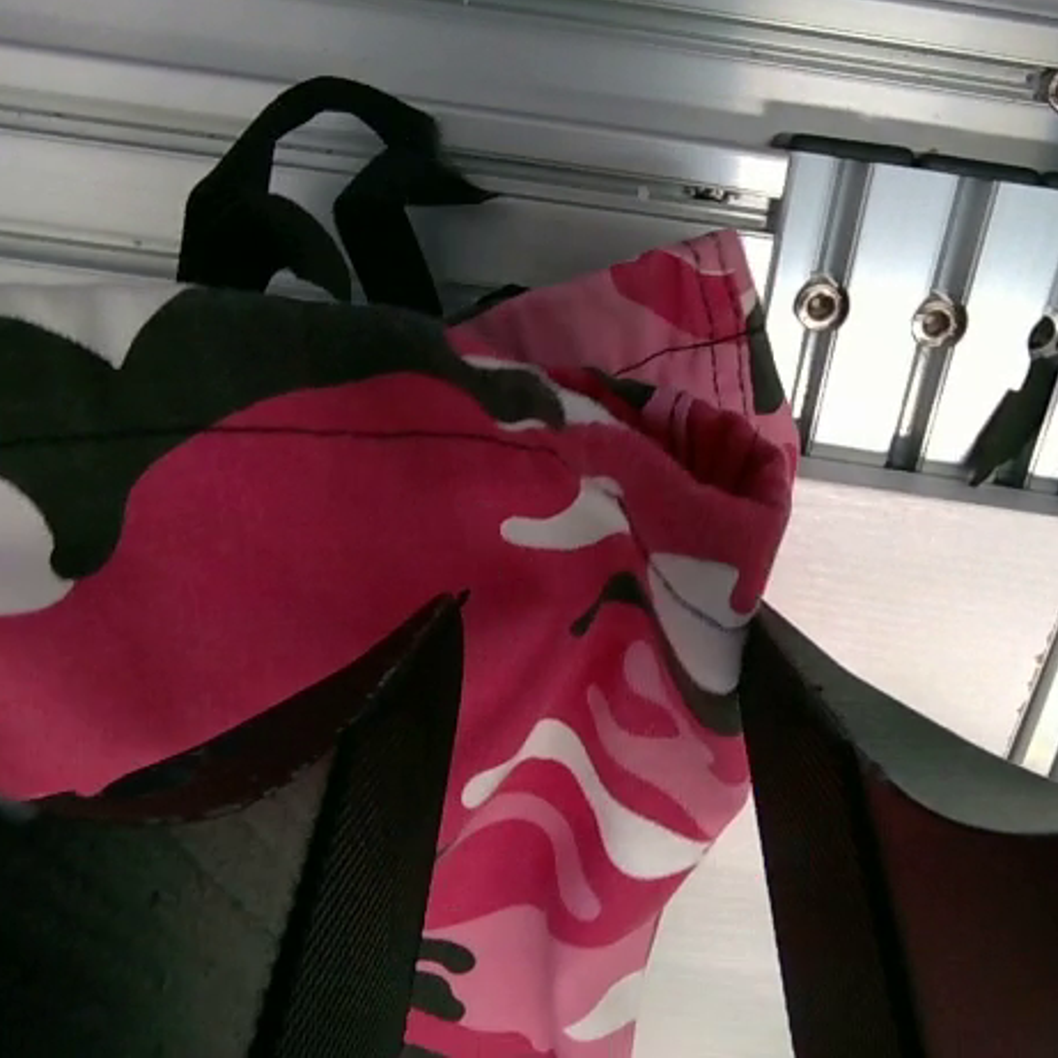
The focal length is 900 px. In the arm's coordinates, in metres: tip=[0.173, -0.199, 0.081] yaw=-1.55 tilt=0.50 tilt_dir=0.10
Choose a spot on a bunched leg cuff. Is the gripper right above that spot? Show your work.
Bunched leg cuff: at (678, 487)
Where the gripper would land: (597, 595)
Gap right in the image ≈ 0.013 m
Gap up in the image ≈ 0.021 m
Image right, in the arm's axes = (cos(yaw), sin(yaw)) = (cos(-1.55), sin(-1.55)) = (0.021, -1.000)
Image up, in the arm's axes = (-sin(yaw), cos(yaw)) = (1.000, 0.021)
Move = gap right × image right + gap up × image up = 0.013 × (0.021, -1.000) + 0.021 × (1.000, 0.021) = (0.021, -0.013) m
Target = tip + move = (0.173, -0.199) + (0.021, -0.013) = (0.194, -0.212) m
Length of the move = √(0.021² + (-0.013)²) = 0.025 m
Lined up (within 0.02 m)? 0.025 ≥ 0.02, so no
